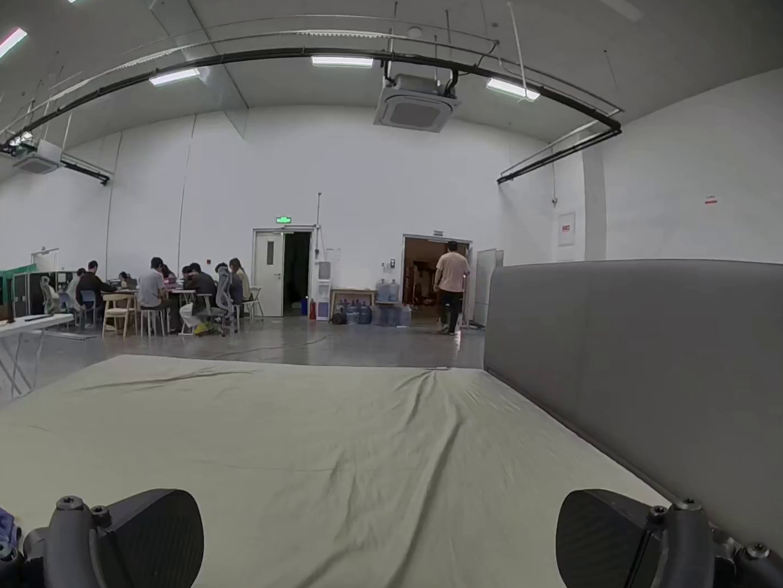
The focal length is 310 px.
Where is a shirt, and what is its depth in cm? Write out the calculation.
Location: (454, 269)
Opposite edges: (451, 292), (453, 251)
Size in pixels = sqrt((453 - 451)^2 + (292 - 251)^2) = 41 px
Actual size ≈ 82.0 cm
Depth = focal length * actual size / size in pixels = 310 * 82.0 / 41 = 620.0 cm
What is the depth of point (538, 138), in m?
6.748
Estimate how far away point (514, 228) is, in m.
7.257
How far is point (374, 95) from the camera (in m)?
5.852
